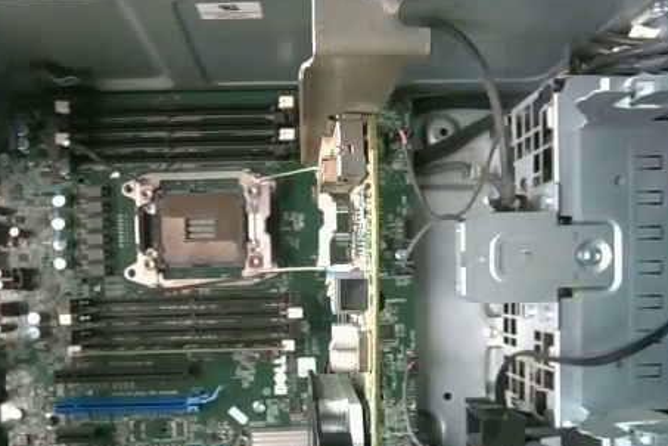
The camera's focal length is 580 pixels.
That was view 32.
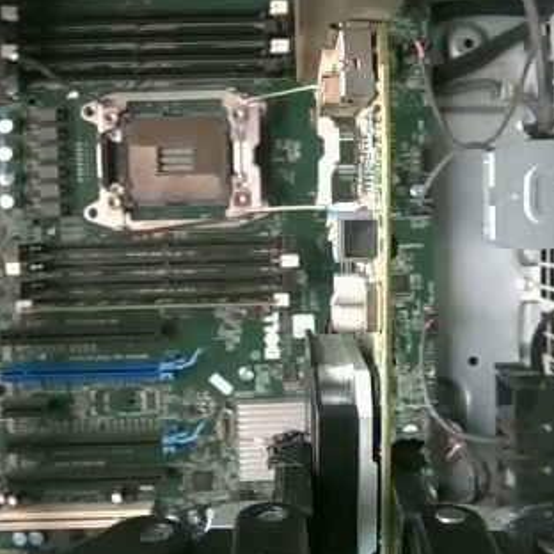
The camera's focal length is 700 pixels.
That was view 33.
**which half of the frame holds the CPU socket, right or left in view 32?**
Left.

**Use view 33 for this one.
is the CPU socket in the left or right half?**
Left.

